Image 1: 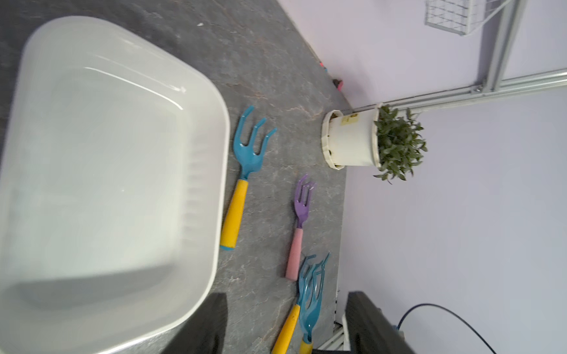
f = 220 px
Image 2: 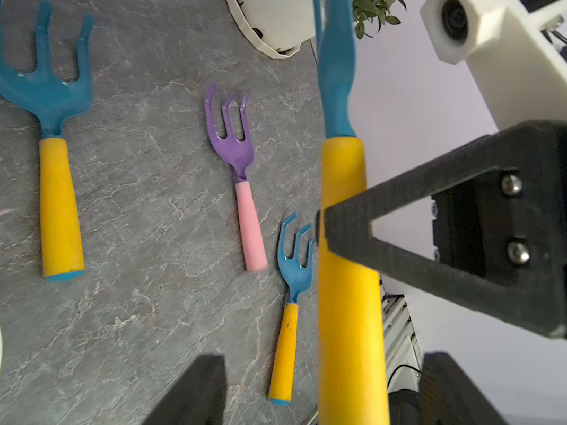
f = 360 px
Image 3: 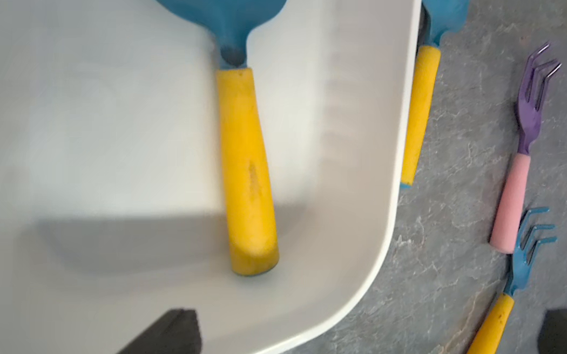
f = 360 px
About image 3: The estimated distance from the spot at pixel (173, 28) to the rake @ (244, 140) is 59 mm.
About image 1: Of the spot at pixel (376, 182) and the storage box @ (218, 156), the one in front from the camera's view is the storage box @ (218, 156).
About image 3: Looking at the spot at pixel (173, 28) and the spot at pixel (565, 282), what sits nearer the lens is the spot at pixel (173, 28).
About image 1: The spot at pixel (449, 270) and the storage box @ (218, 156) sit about 676 mm from each other.
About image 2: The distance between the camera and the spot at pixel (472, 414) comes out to 72 mm.
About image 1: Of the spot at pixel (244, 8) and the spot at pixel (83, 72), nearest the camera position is the spot at pixel (83, 72).
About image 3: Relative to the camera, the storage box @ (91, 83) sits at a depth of 173 mm.
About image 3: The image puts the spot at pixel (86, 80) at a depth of 171 mm.
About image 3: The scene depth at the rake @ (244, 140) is 186 mm.
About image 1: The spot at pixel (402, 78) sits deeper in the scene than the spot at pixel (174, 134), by 388 mm.
